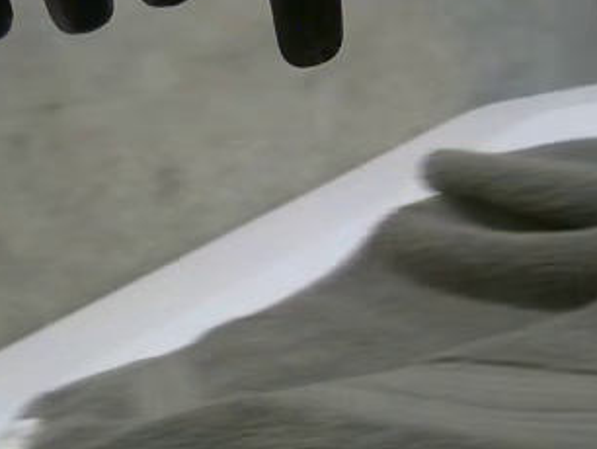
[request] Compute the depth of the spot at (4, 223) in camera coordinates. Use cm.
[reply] Approx. 62.9 cm
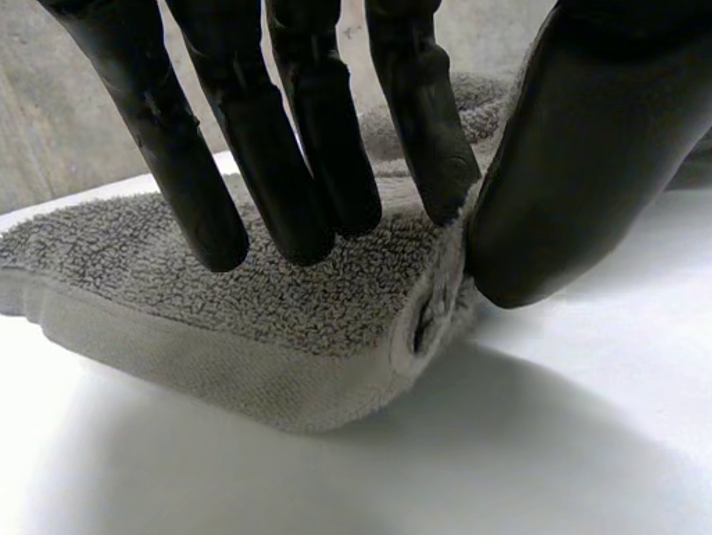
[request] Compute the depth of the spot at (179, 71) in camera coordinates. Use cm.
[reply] Approx. 61.8 cm
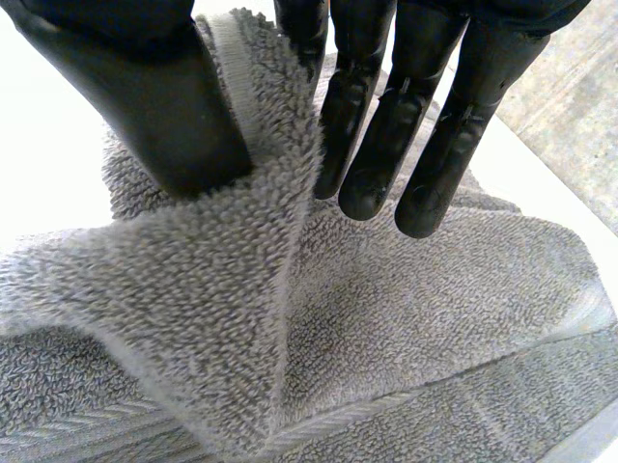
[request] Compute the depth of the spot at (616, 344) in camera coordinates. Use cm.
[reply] Approx. 27.7 cm
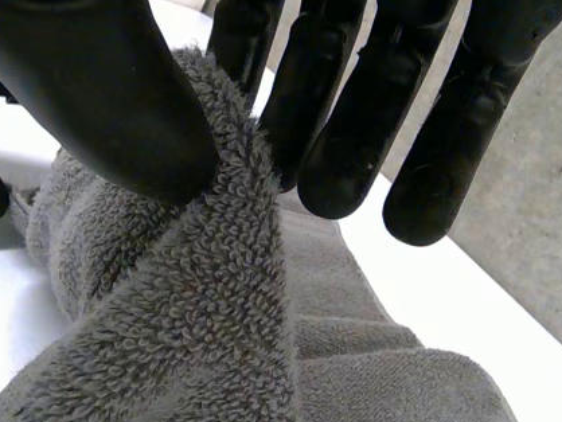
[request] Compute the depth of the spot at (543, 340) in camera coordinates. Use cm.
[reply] Approx. 61.9 cm
